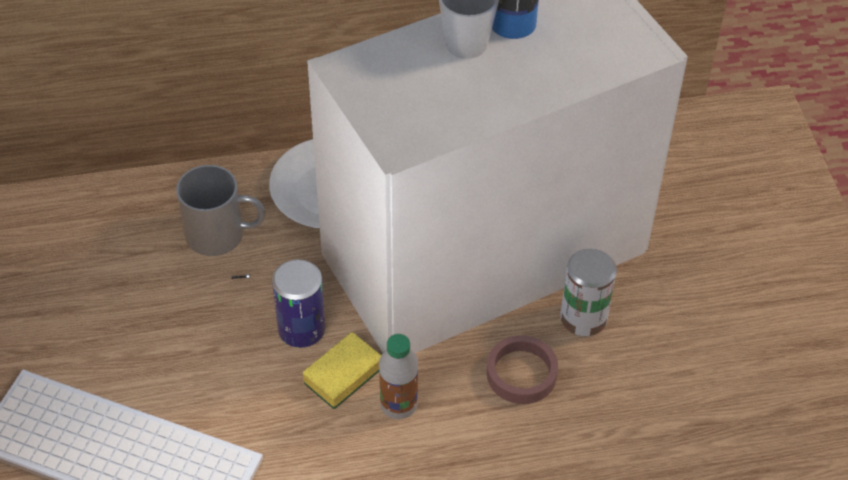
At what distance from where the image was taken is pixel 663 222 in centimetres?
217.8

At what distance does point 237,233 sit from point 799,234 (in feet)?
2.698

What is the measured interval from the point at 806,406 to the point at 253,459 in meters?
0.742

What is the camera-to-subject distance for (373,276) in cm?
192.5

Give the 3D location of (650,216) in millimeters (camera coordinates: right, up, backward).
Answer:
(319, 33, -2074)

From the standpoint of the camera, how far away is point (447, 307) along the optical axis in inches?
78.14

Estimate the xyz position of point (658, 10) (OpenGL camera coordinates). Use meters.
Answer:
(0.416, 0.407, -2.612)

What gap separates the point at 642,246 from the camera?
6.972 feet

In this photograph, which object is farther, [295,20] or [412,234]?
[295,20]

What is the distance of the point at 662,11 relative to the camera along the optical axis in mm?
2616

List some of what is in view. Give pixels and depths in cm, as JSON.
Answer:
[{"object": "keyboard", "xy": [106, 439], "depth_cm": 192.4}]

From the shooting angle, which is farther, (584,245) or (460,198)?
(584,245)

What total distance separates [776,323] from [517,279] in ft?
1.228

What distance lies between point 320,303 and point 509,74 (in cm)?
41.2

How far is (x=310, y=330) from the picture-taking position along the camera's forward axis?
6.566ft

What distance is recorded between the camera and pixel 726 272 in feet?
6.960

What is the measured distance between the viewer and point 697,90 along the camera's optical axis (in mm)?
2798

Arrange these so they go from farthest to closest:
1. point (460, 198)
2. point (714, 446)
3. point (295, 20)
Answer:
point (295, 20) → point (714, 446) → point (460, 198)
